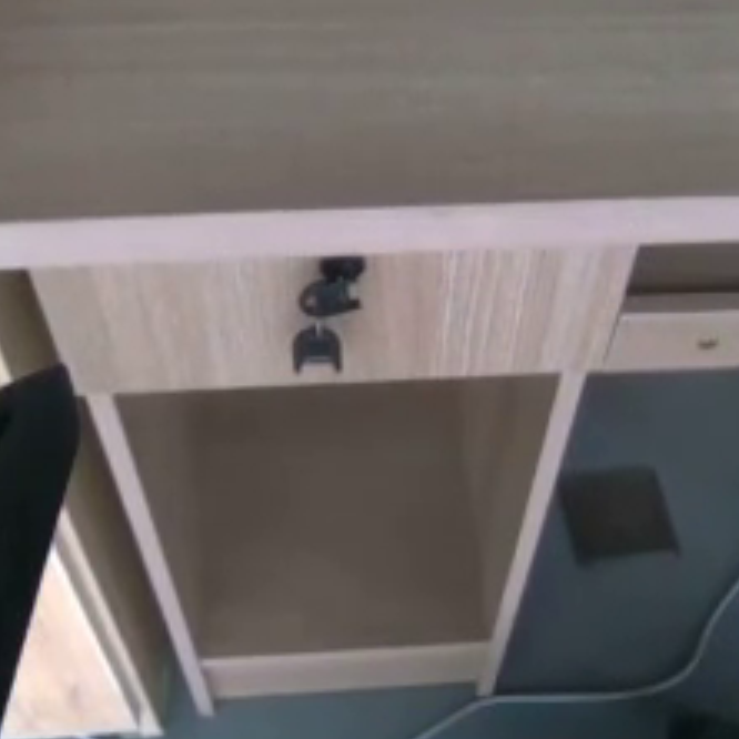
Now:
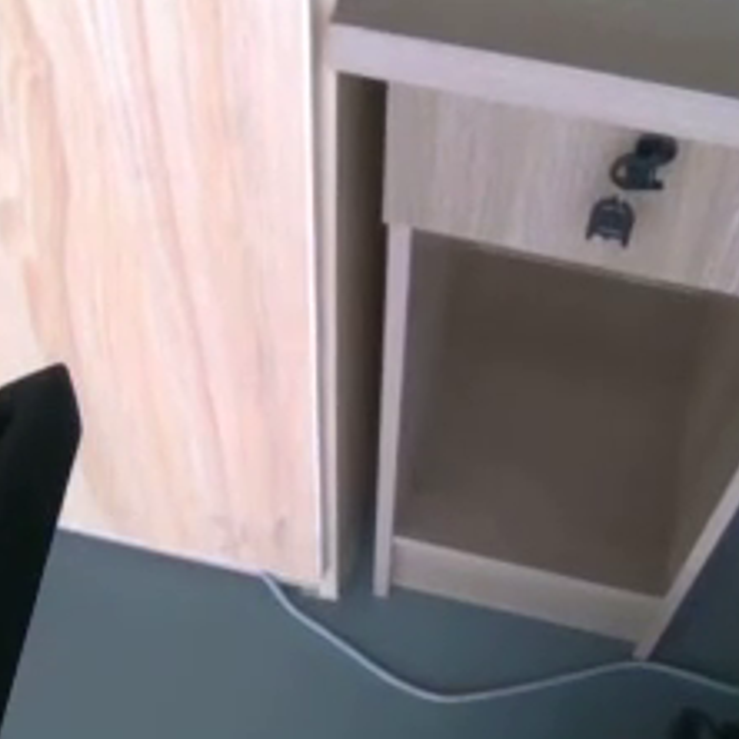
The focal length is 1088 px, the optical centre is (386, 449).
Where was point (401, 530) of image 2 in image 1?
[206, 653]
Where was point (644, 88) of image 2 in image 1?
[309, 216]
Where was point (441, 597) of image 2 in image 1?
[270, 696]
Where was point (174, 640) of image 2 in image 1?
out of view
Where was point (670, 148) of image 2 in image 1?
[356, 265]
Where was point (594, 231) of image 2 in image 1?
[302, 361]
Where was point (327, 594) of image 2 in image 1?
[150, 732]
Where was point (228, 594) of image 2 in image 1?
out of view
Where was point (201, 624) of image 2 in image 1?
out of view
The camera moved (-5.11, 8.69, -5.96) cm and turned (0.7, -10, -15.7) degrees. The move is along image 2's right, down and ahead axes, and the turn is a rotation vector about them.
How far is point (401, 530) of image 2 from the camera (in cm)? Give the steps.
In image 1: (206, 653)
Lens distortion: small
Corrected for the turn = (206, 653) rotated by (-0.7, 10, 15.7) degrees = (346, 633)
Disparity in y = 633 − 530 = 103 px
Pixels from centre = 633 − 449 = 184 px
Depth = (focal length × move down − pixels from centre × move ahead) ÷ disparity = (1088 × 8.69 − 184 × (-5.96)) ÷ 103 = (9454.72 − (-1096.64)) ÷ 103 = 10551.36 ÷ 103 = 102.4 cm
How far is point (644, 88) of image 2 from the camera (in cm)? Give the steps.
In image 1: (309, 216)
Lens distortion: small
Corrected for the turn = (309, 216) rotated by (-0.7, 10, 15.7) degrees = (562, 242)
Disparity in y = 242 − 88 = 154 px
Pixels from centre = 242 − 449 = -207 px
Depth = (focal length × move down − pixels from centre × move ahead) ÷ disparity = (1088 × 8.69 − (-207) × (-5.96)) ÷ 154 = (9454.72 − 1233.72) ÷ 154 = 8221 ÷ 154 = 53.4 cm
